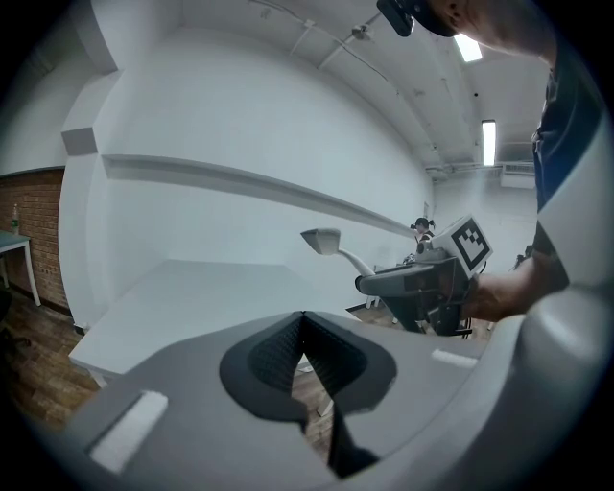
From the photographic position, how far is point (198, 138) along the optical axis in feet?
2.47

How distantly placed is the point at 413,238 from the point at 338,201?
2.63 meters

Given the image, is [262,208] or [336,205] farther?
[336,205]

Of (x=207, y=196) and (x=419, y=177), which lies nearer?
(x=207, y=196)

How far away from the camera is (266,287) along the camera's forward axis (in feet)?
2.68

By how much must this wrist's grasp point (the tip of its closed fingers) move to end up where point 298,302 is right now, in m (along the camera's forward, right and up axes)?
(0.587, -0.038, -0.243)

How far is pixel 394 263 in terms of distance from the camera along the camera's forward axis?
257.7cm

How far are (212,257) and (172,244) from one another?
34.3 cm

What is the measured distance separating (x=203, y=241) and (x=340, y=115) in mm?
1950

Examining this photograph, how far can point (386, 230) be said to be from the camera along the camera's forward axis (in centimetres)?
222.8

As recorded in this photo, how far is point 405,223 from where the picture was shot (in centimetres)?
241.6

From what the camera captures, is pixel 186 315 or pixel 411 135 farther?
pixel 411 135

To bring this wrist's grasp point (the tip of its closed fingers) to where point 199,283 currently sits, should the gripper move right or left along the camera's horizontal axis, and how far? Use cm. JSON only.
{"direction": "left", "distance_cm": 58.6}

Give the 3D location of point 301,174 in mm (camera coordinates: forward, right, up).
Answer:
(1212, -27, 617)

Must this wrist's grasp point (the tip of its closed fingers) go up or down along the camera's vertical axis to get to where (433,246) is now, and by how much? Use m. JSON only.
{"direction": "up", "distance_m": 0.048}

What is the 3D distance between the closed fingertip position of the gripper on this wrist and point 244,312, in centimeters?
53.9

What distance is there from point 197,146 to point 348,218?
1.67 metres

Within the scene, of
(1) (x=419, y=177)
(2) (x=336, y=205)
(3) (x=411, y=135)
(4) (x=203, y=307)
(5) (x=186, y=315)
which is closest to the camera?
(5) (x=186, y=315)

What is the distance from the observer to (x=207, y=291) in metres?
0.63

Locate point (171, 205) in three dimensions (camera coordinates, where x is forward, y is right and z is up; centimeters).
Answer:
(85.6, -101.6, 28.9)

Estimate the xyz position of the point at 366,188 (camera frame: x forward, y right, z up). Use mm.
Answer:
(1701, 791, 705)

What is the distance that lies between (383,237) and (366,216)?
58.0cm

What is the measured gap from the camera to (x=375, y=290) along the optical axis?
17.7 centimetres

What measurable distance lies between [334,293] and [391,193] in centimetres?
179.0

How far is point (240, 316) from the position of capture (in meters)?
0.49

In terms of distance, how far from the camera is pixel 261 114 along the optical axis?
94.6 cm

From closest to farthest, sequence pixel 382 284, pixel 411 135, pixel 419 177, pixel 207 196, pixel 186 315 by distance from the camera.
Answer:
1. pixel 382 284
2. pixel 186 315
3. pixel 207 196
4. pixel 411 135
5. pixel 419 177
